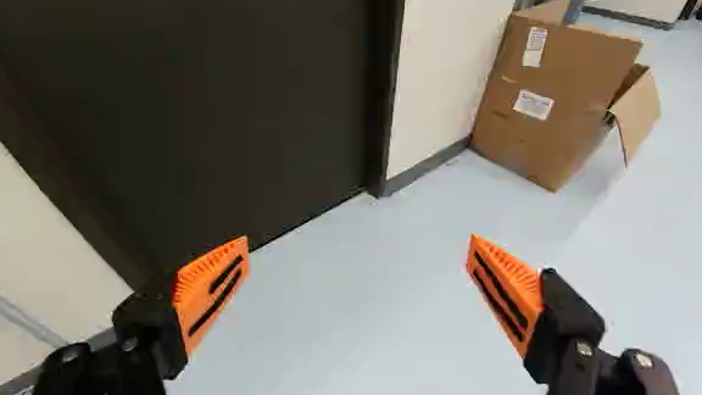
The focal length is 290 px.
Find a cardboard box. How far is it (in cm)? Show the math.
Position in the image: (561, 88)
Opposite edges: (496, 63), (643, 136)
Apparent size = √((643 − 496)² + (136 − 63)²) = 164 px
True size ≈ 74.2 cm
Distance = focal length × true size / apparent size = 290 × 74.2 / 164 = 131.2 cm
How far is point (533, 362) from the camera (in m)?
0.12
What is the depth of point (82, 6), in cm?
58.3
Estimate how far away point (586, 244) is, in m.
1.20
